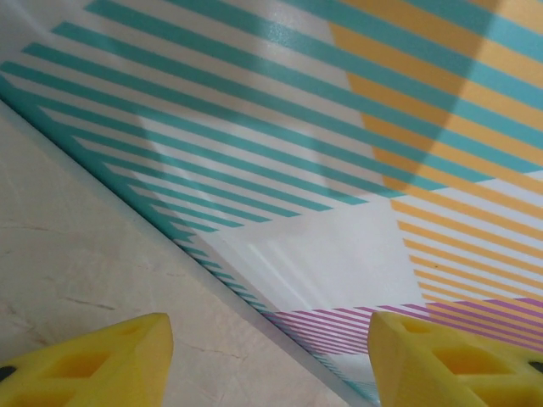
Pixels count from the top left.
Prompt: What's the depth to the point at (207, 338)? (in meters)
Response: 0.132

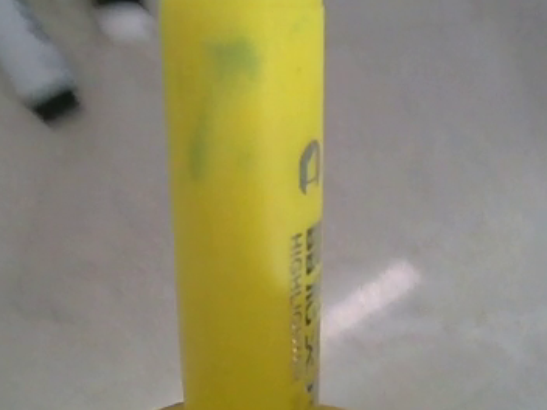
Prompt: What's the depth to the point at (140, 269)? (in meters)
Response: 0.204

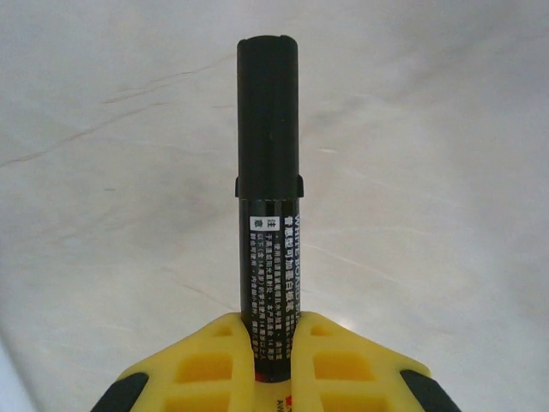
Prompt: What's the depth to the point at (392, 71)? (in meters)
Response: 0.153

